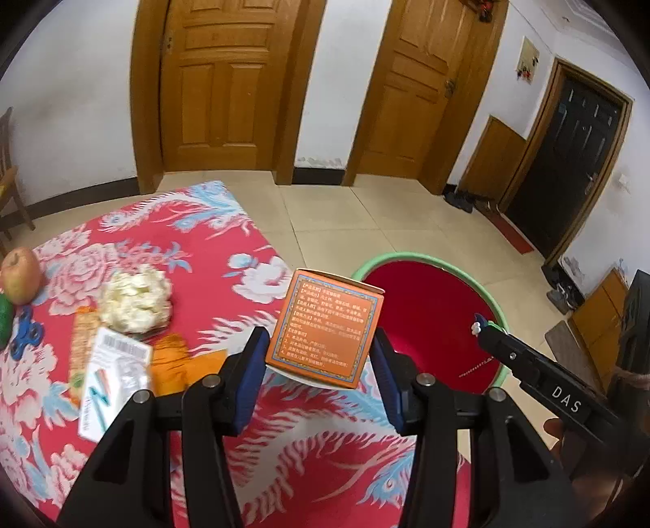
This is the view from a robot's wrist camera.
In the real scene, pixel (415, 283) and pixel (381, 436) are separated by 27.5 cm, point to point.
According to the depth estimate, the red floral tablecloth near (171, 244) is 25.8 cm from the camera.
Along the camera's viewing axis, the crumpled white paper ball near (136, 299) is 15.7 cm out.
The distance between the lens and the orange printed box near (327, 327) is 10.9 cm.
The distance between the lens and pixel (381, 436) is 15.8 cm.
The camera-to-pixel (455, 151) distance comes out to 165.5 cm.
